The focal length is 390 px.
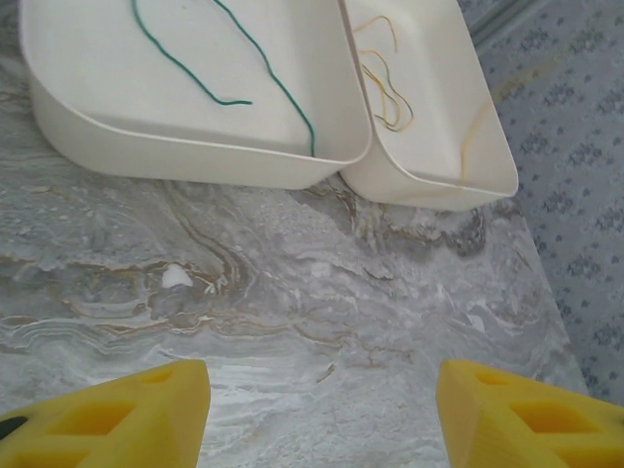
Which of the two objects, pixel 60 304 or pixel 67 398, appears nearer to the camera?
pixel 67 398

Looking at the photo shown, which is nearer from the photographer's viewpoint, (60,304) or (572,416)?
(572,416)

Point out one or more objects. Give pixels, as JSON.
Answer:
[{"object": "green cable", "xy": [276, 80]}]

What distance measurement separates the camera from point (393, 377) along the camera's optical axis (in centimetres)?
36.8

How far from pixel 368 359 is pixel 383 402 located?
0.040m

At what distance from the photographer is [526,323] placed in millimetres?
534

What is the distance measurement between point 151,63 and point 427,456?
0.431m

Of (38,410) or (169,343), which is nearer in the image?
(38,410)

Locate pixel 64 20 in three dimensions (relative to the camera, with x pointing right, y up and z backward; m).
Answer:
(-0.188, 0.162, -0.295)

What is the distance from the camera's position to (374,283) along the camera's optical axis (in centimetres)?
39.6

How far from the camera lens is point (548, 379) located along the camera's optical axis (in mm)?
520

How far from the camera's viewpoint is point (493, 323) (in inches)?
19.33

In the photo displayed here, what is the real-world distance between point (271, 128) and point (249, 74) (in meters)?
0.060

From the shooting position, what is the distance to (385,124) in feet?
1.617

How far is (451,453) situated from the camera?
0.281 ft

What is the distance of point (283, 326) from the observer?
1.052 ft

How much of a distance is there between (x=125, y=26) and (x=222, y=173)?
0.158 metres

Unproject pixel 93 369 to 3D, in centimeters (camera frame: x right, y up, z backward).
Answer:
(-13.4, -8.3, -23.7)
